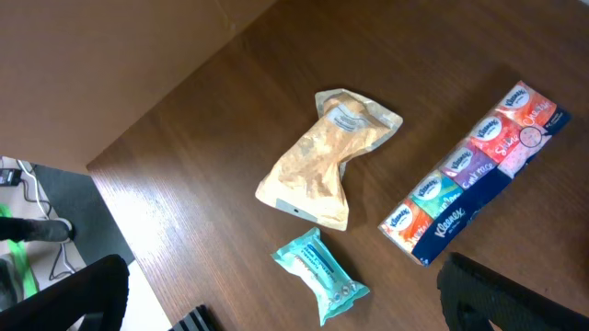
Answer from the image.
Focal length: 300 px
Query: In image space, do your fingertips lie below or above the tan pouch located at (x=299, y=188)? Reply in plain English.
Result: In the image, the fingertips are below the tan pouch located at (x=299, y=188).
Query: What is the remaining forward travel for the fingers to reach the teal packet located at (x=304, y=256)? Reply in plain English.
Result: Along where the gripper points, the separation between its tips and the teal packet located at (x=304, y=256) is 24.1 centimetres.
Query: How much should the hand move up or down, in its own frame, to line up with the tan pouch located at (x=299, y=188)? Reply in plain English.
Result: In the gripper's own frame, the vertical correction needed to align with the tan pouch located at (x=299, y=188) is 15.5 centimetres down.
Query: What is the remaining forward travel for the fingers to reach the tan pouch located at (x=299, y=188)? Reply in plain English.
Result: Along where the gripper points, the separation between its tips and the tan pouch located at (x=299, y=188) is 31.7 centimetres.
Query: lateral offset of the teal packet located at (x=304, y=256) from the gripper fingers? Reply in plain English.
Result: Lining my fingers up with the teal packet located at (x=304, y=256) takes a sideways move of 1.2 centimetres right.
